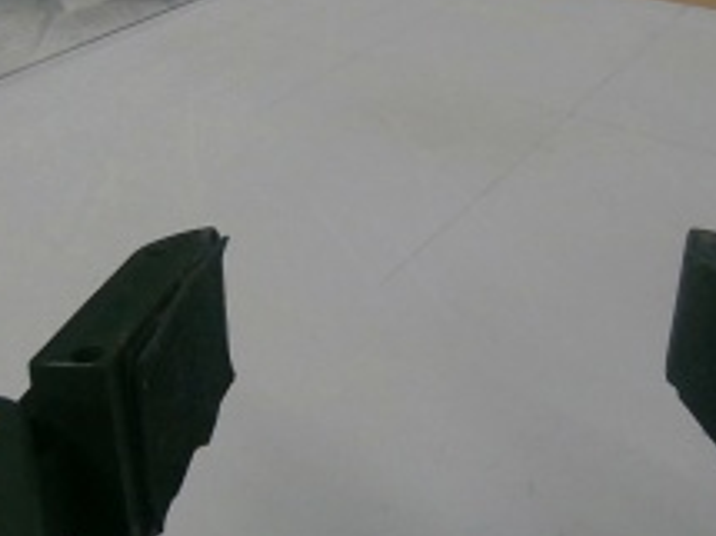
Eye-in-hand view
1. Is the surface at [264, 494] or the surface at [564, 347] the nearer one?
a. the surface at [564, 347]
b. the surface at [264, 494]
b. the surface at [264, 494]
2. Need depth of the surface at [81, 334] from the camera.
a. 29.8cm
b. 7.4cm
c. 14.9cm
b. 7.4cm
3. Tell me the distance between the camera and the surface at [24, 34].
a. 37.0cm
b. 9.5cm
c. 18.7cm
a. 37.0cm
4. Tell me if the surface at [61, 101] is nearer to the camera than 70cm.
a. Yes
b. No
a. Yes
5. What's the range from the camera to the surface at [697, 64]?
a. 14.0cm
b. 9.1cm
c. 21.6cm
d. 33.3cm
d. 33.3cm
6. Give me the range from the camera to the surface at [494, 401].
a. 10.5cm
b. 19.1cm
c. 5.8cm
b. 19.1cm
